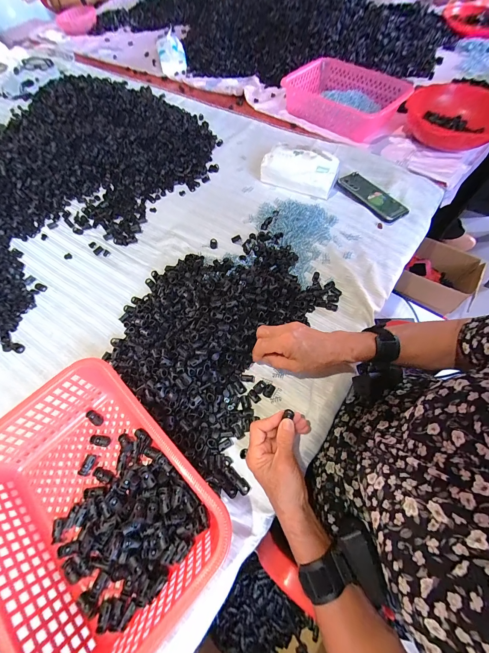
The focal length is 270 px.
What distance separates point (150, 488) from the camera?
1.131 ft

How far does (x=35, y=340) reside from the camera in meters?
0.476

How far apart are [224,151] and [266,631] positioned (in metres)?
1.168

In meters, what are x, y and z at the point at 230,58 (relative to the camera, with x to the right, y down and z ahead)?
(-0.046, -0.877, 0.885)

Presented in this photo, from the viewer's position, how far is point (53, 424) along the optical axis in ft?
1.264

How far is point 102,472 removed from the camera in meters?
0.372

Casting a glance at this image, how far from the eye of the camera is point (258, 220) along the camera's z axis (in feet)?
1.926

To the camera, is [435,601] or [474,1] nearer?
[435,601]

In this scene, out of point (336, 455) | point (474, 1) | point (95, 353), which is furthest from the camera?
point (474, 1)

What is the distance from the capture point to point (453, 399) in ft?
0.848

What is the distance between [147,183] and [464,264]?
1048mm

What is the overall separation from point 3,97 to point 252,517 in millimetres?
1368

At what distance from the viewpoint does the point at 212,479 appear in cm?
35.9

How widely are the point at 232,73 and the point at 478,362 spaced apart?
1103 mm

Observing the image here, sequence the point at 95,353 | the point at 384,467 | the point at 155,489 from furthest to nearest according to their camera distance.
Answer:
1. the point at 95,353
2. the point at 155,489
3. the point at 384,467

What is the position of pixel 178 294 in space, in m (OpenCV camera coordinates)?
(-0.115, -0.055, 0.468)

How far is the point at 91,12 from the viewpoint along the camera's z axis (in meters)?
1.105

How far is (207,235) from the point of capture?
22.19 inches

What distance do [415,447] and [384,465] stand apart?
37mm

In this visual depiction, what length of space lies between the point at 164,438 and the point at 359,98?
1020 mm

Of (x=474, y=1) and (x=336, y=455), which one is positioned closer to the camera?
(x=336, y=455)

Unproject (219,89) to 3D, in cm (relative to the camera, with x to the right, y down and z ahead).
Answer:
(-7.7, -72.7, 82.8)

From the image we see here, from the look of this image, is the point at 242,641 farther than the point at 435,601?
Yes
